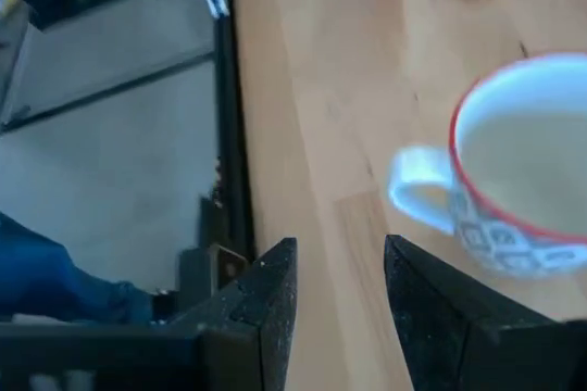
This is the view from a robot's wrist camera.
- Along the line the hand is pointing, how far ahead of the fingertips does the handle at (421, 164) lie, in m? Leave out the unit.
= 0.056
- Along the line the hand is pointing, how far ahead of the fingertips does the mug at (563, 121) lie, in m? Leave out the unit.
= 0.064
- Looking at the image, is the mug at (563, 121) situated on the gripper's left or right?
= right
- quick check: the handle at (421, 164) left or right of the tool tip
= right
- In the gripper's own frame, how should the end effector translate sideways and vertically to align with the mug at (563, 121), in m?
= 0.105 right, 0.032 up
